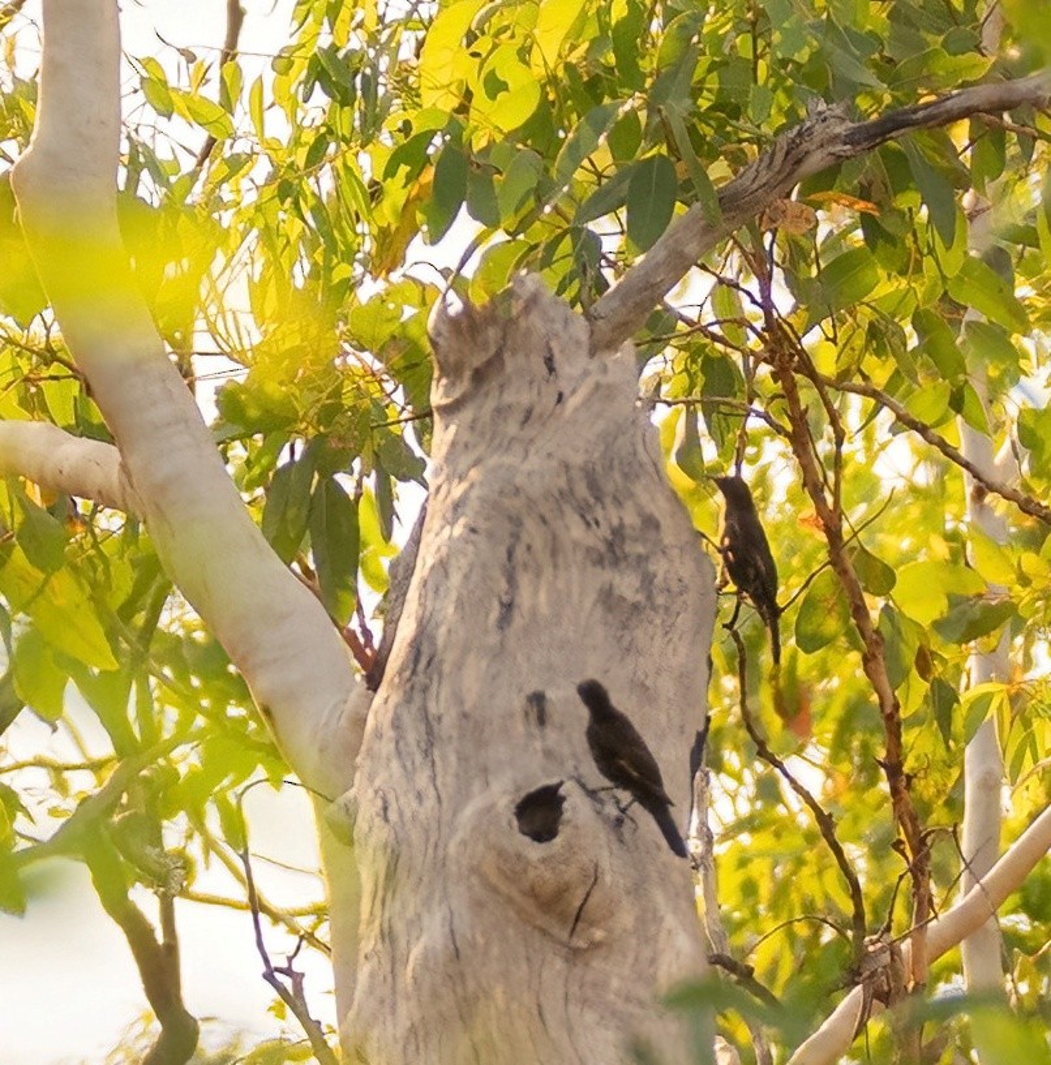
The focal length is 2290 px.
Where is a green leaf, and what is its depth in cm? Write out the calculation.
Pixel: (335, 548)
Edge pixels: (329, 477), (342, 625)
Size in the image = √((342 − 329)² + (625 − 477)²) = 149 px
Real size ≈ 15.6 cm
Depth = focal length × real size ÷ size in the image = 2290 × 15.6 ÷ 149 = 239.8 cm
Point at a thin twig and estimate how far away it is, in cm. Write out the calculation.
Pixel: (809, 803)
Edge pixels: (730, 631), (863, 954)
Size in the image = √((863 − 730)² + (954 − 631)²) = 349 px
Real size ≈ 38.0 cm
Depth = focal length × real size ÷ size in the image = 2290 × 38.0 ÷ 349 = 249.3 cm
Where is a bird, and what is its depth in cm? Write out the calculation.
Pixel: (749, 557)
Edge pixels: (728, 477), (777, 664)
Size in the image = √((777 − 728)² + (664 − 477)²) = 193 px
Real size ≈ 19.2 cm
Depth = focal length × real size ÷ size in the image = 2290 × 19.2 ÷ 193 = 227.8 cm
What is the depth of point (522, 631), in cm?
182.0
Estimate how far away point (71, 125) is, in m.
2.13
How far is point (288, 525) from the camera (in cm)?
242.1
